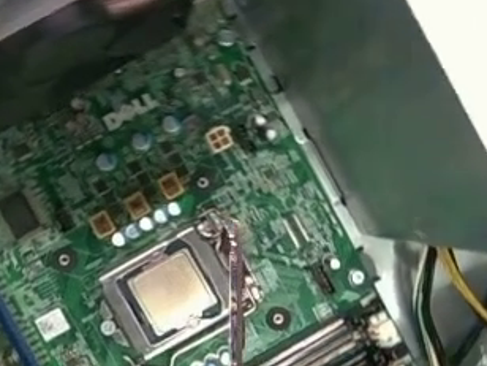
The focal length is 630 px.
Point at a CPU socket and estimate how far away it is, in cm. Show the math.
Location: (165, 297)
Opposite edges: (149, 251), (196, 338)
Span in pixels = sqrt((196 - 149)**2 + (338 - 251)**2) = 99 px
True span ~ 4.7 cm
Depth = focal length * true span / span in pixels = 630 * 4.7 / 99 = 29.9 cm
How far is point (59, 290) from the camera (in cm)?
29.7
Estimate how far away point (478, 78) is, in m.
0.166
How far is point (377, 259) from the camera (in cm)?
31.9
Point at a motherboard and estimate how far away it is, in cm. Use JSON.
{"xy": [10, 298], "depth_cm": 29.6}
